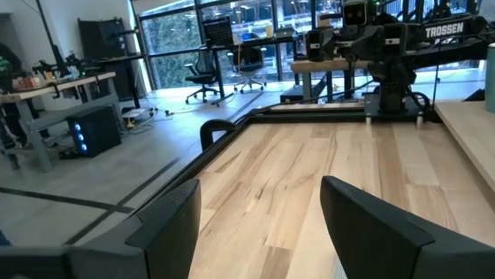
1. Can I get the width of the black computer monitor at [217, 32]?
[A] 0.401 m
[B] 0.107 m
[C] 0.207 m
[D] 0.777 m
A
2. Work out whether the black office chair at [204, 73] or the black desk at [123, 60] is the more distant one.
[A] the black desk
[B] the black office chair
B
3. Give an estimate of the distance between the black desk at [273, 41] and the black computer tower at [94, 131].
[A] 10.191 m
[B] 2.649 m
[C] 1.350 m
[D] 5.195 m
B
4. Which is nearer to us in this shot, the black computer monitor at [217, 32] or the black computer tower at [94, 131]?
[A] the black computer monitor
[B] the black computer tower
B
